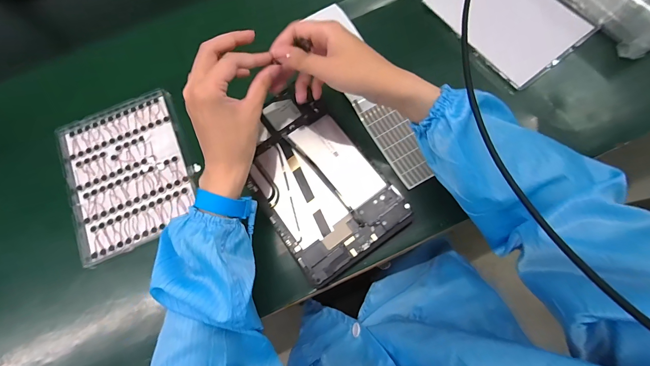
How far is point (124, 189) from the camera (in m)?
0.420
